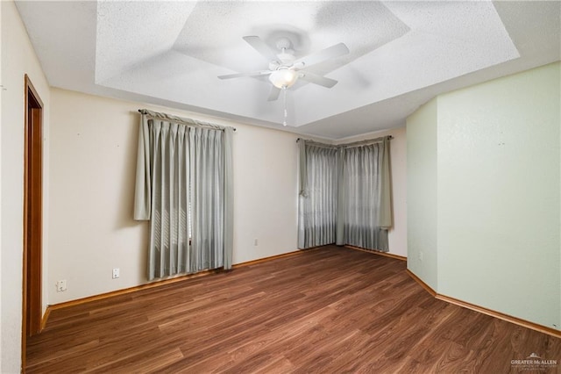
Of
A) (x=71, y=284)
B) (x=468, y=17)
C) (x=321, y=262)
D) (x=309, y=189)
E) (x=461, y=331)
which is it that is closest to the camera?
(x=468, y=17)

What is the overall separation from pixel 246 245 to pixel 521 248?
10.9ft

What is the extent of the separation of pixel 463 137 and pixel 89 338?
13.3ft

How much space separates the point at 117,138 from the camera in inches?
109

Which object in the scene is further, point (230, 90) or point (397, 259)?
point (397, 259)

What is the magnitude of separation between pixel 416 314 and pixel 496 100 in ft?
7.46

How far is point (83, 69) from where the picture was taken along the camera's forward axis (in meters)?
2.09

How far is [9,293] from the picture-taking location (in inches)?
50.5

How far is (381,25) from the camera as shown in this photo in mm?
2039

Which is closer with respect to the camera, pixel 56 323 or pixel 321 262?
pixel 56 323

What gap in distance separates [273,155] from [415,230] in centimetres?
255

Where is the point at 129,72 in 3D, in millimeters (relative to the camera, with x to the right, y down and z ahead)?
(-1553, -1175, 2371)

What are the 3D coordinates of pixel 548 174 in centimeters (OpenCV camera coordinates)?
(234, -11, 202)

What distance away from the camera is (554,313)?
6.52 ft

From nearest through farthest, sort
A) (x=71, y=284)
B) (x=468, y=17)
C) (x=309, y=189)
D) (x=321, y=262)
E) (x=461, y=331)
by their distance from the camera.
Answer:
(x=468, y=17), (x=461, y=331), (x=71, y=284), (x=321, y=262), (x=309, y=189)

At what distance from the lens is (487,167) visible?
2336mm

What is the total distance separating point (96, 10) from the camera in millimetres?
1420

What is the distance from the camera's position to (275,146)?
14.0 feet

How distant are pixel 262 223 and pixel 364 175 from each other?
2201 mm

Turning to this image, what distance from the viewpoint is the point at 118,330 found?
81.7 inches

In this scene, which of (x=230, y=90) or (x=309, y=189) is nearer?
(x=230, y=90)

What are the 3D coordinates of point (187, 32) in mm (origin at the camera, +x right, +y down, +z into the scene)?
(-850, -1409, 2102)

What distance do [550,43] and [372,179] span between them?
2.85 meters
